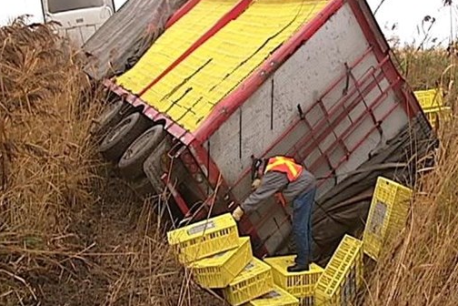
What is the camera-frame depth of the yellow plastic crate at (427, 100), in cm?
632.0
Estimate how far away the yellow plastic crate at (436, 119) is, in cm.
452.0
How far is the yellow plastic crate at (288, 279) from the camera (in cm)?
459.8
